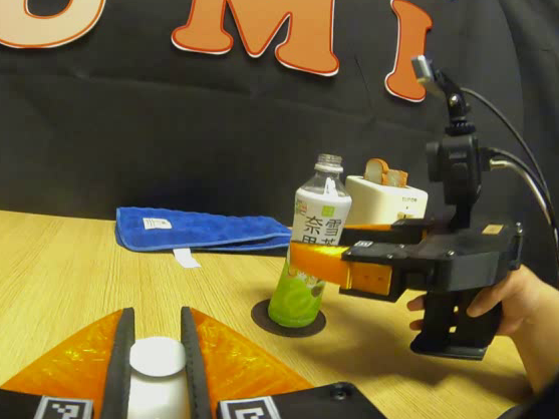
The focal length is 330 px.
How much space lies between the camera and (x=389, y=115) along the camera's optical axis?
2.148 feet

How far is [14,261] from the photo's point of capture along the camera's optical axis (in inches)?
13.42

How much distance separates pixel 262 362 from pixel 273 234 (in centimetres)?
47.6

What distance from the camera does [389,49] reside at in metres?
0.62

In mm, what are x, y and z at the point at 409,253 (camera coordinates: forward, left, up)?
(232, -103, -38)

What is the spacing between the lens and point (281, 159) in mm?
662

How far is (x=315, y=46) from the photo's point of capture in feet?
1.92

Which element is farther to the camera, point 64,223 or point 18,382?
point 64,223

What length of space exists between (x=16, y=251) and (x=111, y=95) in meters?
0.36

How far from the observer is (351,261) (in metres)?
0.26

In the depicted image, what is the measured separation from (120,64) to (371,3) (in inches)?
23.27

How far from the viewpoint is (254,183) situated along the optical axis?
66.6 centimetres

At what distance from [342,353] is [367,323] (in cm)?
8.7

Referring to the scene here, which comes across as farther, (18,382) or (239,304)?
(239,304)

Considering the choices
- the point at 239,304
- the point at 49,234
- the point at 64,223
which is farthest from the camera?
the point at 64,223

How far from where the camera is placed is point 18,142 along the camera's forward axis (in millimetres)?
448

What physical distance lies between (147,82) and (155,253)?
0.36m

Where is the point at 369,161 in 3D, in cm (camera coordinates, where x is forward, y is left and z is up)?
(67.1, -20.1, 10.7)

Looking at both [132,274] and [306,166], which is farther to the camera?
[306,166]

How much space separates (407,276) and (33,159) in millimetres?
642

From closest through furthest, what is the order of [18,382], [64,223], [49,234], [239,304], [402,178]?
[18,382]
[239,304]
[49,234]
[64,223]
[402,178]

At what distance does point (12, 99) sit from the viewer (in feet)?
1.33

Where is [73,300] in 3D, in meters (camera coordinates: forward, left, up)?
(0.312, 0.232, -0.133)
